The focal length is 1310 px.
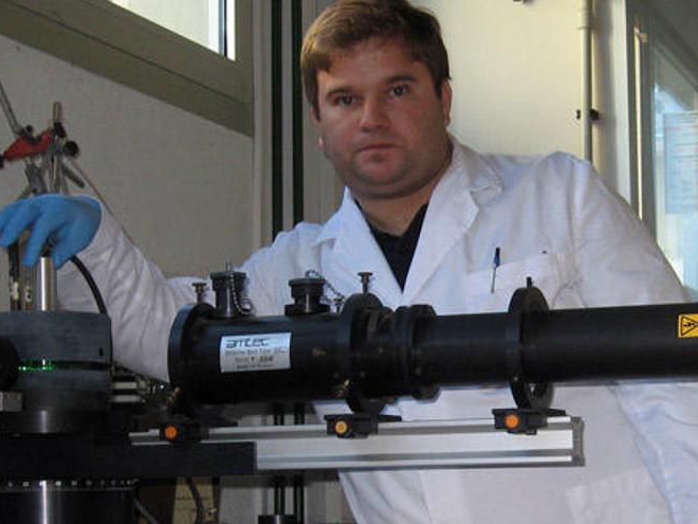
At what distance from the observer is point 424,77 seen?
171cm

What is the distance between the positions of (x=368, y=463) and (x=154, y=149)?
107 cm

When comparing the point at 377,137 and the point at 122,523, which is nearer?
the point at 122,523

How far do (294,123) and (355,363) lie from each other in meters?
1.47

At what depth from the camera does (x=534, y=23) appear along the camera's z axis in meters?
2.98

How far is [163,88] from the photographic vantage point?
2.11 meters

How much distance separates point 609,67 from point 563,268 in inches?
58.2

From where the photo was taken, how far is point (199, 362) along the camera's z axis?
1.11m

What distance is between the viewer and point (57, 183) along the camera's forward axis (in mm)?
1613

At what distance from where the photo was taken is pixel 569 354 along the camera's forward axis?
100cm

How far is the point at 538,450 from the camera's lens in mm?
1039

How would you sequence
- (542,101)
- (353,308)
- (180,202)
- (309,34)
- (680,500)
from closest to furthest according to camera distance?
(353,308), (680,500), (309,34), (180,202), (542,101)

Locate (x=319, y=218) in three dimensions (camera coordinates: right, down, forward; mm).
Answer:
(-57, -85, 2594)

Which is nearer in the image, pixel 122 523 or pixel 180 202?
pixel 122 523

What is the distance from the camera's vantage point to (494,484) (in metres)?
1.57

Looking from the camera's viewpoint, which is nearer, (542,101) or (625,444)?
(625,444)

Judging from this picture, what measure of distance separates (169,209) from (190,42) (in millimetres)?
299

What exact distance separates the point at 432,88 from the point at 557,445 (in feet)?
2.57

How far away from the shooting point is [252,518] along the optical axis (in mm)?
2277

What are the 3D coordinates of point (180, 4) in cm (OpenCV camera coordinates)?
(-29, -45, 230)

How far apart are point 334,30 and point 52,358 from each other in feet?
2.44

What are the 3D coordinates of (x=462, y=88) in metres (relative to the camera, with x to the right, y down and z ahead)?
(0.26, -0.40, 3.03)

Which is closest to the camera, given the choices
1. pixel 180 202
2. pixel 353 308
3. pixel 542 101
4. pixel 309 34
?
pixel 353 308
